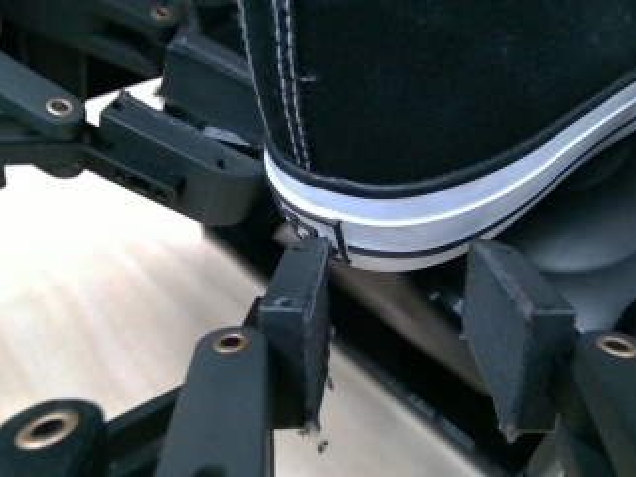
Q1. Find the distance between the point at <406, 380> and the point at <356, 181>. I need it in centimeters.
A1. 13.9 centimeters

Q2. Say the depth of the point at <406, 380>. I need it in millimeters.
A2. 221 millimeters

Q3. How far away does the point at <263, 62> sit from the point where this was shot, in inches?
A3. 4.4 inches

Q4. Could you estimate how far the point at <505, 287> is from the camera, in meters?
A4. 0.074 meters

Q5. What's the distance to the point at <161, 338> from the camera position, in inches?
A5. 10.3 inches

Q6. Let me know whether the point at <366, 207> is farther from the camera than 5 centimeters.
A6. yep

